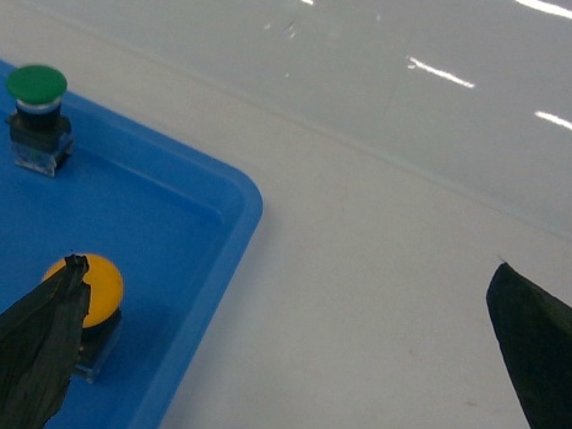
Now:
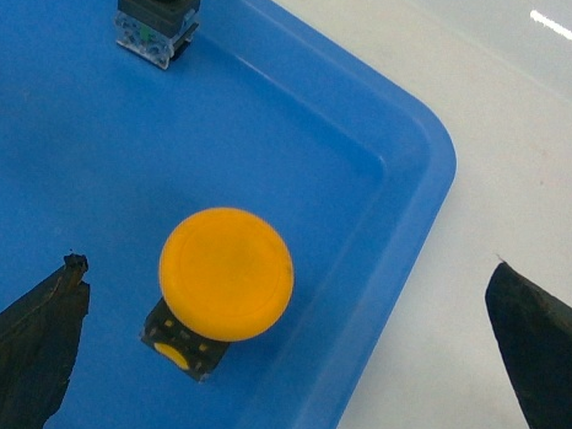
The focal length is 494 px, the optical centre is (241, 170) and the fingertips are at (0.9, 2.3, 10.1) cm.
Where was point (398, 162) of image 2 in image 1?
[229, 212]
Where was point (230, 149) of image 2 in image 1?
[106, 224]
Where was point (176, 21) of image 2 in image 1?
[53, 143]
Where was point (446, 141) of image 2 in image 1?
[255, 192]
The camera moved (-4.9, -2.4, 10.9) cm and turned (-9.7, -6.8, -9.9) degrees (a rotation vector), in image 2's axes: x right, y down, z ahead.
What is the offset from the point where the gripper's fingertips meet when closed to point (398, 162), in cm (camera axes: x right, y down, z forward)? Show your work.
Match in image 1: (229, 212)
Lens distortion: small
Without the rotation = (229, 212) rotated by (9.7, 6.8, 9.9) degrees = (288, 131)
Disparity in x = 288 - 398 = -110 px
Pixels from centre = 288 - 241 = 47 px
Depth = (focal length × move right - pixels from centre × move ahead) / disparity = (494 × (-4.9) - 47 × 10.9) / (-110) = (-2420.6 - 512.3) / (-110) = -2932.9 / (-110) = 26.7 cm
Right of the camera = (x - centre x) × depth / focal length = (398 - 241) × 26.7 / 494 = 8.5 cm
Down from the camera = (y - centre y) × depth / focal length = (162 - 170) × 26.7 / 494 = -0.4 cm
Offset = (right, down, depth) - fingertips = (8.5, -0.4, 26.7) - (0.9, 2.3, 10.1) = (7.6, -2.7, 16.6) cm
Between the fingers? no
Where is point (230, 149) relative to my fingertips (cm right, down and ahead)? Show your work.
Match in image 1: (106, 224)
Lens distortion: small
Without the rotation = (106, 224) rotated by (9.7, 6.8, 9.9) degrees = (167, 122)
Disparity in x = 167 - 230 = -63 px
Pixels from centre = 167 - 241 = -74 px
Depth = (focal length × move right - pixels from centre × move ahead) / disparity = (494 × (-4.9) - (-74) × 10.9) / (-63) = (-2420.6 - (-806.6)) / (-63) = -1614 / (-63) = 25.6 cm
Right of the camera = (x - centre x) × depth / focal length = (230 - 241) × 25.6 / 494 = -0.6 cm
Down from the camera = (y - centre y) × depth / focal length = (149 - 170) × 25.6 / 494 = -1.1 cm
Offset = (right, down, depth) - fingertips = (-0.6, -1.1, 25.6) - (0.9, 2.3, 10.1) = (-1.5, -3.4, 15.5) cm
Between the fingers? no
